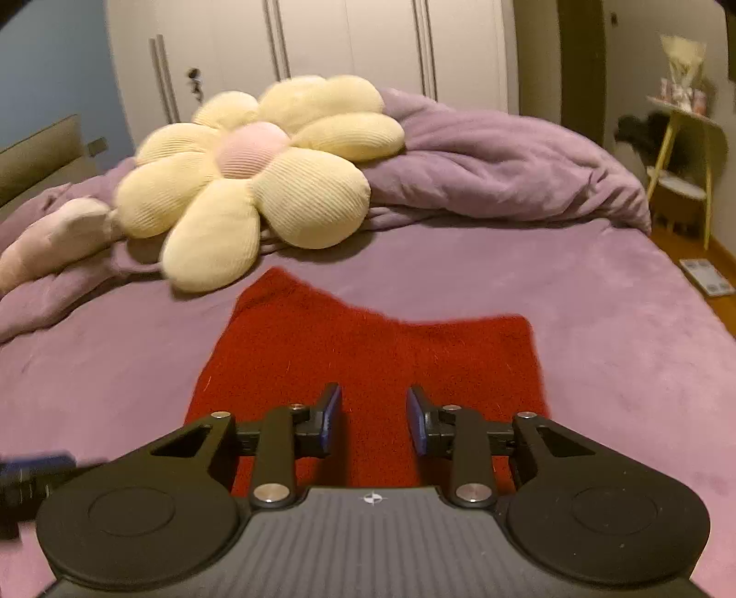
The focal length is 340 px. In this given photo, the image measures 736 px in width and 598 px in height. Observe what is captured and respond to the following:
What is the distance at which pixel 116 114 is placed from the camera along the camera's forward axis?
61.54 inches

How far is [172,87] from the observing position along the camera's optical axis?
155.2cm

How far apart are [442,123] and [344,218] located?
0.27 m

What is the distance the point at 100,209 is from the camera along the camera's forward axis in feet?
1.50

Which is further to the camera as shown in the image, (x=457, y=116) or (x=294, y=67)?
(x=294, y=67)

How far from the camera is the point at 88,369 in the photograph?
1.172ft

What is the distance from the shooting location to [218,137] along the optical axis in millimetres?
553

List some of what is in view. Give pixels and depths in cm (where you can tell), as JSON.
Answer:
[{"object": "bunched purple blanket", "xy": [497, 166], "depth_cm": 45.2}, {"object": "cream flower-shaped cushion", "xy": [258, 175], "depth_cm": 49.3}, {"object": "yellow side table", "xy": [708, 201]}]

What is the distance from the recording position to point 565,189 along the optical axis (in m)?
0.42

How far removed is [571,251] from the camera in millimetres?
393

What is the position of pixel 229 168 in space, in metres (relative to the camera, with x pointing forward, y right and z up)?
(0.518, -0.247, 0.247)

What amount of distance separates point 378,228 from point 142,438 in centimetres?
41.5

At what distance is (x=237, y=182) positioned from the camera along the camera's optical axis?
0.50 meters

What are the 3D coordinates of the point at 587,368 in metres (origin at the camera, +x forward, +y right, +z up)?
(0.254, 0.186, -0.049)

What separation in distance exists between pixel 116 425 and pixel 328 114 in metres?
0.58

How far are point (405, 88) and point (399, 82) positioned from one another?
0.163 ft

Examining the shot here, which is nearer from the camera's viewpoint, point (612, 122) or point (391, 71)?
point (391, 71)
